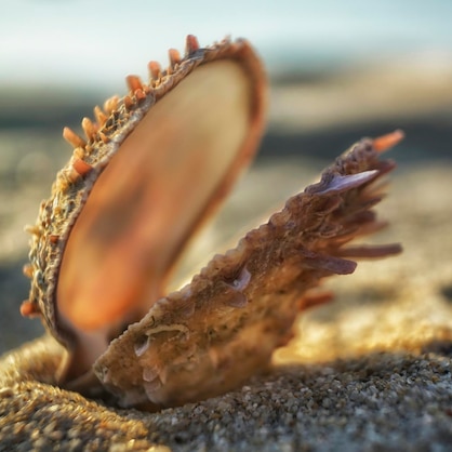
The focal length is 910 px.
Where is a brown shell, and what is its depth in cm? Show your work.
Position in the image: (233, 280)
Edge pixels: (61, 371), (398, 134)
Size in pixels = √((398 − 61)² + (371 − 134)²) = 412 px
Real size ≈ 4.3 cm
Distance = focal length × real size ÷ size in pixels = 910 × 4.3 ÷ 412 = 9.5 cm
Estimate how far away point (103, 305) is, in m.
0.11
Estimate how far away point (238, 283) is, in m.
0.09
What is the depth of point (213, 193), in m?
0.12
